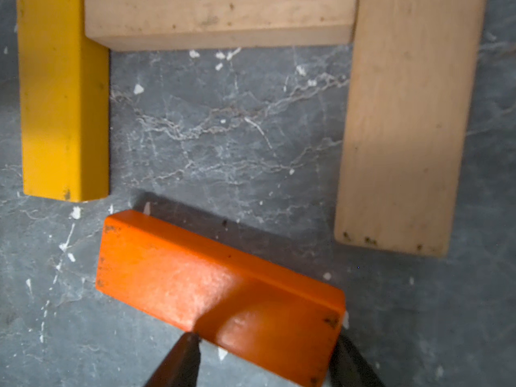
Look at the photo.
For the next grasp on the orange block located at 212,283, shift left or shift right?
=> left
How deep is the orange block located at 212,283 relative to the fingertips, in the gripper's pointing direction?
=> 5 mm
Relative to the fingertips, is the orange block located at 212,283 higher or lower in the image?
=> higher
